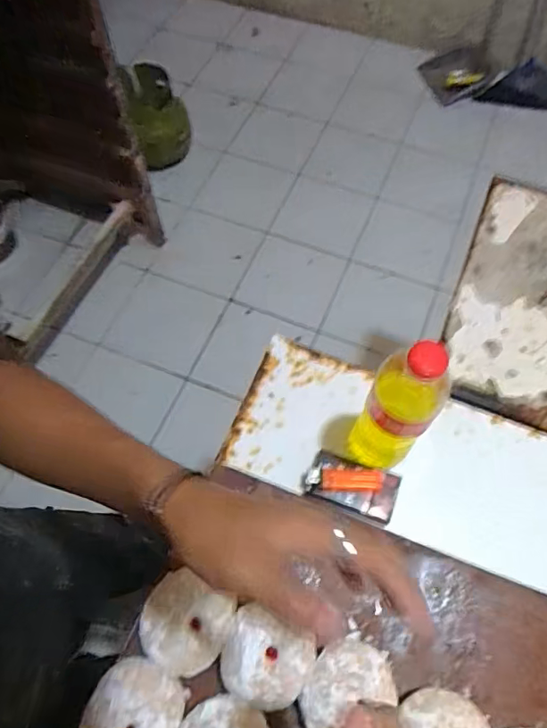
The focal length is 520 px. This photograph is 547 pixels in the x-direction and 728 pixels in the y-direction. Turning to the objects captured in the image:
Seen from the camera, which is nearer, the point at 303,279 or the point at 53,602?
the point at 53,602

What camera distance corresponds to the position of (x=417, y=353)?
0.402m

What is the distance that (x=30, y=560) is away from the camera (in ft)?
1.773

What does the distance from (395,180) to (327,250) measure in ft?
1.470

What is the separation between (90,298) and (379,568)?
5.063 ft

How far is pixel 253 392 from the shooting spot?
2.047 ft

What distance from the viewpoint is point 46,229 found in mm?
1665

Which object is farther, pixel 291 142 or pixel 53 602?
pixel 291 142

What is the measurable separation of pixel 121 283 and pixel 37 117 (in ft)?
1.652

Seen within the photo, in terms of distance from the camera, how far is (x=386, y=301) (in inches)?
61.51

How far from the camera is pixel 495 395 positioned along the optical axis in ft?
2.092

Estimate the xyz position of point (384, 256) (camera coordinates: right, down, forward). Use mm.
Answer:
(357, -346, 1657)

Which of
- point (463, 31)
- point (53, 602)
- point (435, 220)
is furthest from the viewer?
point (463, 31)

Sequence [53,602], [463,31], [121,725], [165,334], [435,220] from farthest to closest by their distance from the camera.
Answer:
[463,31] > [435,220] > [165,334] > [53,602] > [121,725]

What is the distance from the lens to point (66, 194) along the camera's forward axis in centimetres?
158.7

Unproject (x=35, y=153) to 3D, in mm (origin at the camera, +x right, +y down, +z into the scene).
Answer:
(-660, -585, 1444)

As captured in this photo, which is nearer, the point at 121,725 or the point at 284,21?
the point at 121,725

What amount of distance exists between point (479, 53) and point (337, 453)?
236.3 cm

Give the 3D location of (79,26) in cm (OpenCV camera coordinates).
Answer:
(-41.3, -72.1, 111.3)

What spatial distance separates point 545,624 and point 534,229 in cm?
53.2

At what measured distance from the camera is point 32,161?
4.848 feet

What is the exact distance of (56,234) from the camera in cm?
166.4

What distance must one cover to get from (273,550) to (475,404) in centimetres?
45.4
